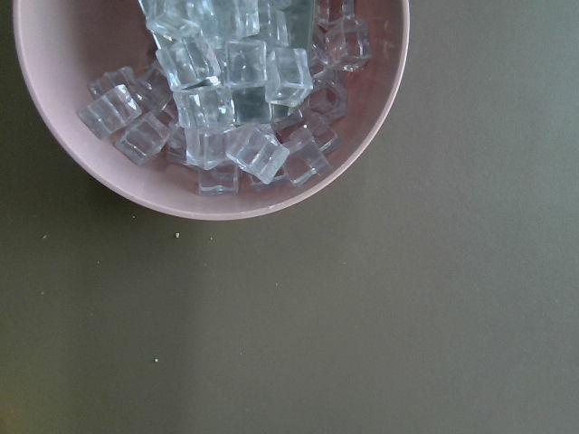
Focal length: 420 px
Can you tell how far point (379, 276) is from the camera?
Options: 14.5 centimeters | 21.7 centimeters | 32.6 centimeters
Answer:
32.6 centimeters
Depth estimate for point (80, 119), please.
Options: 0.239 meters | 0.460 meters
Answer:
0.239 meters
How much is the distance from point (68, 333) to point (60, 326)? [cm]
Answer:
0.8 centimeters
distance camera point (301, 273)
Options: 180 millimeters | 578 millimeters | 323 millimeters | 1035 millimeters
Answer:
323 millimeters
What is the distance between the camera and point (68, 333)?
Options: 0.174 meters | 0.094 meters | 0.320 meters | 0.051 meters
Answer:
0.320 meters
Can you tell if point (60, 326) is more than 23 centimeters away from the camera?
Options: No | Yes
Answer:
Yes
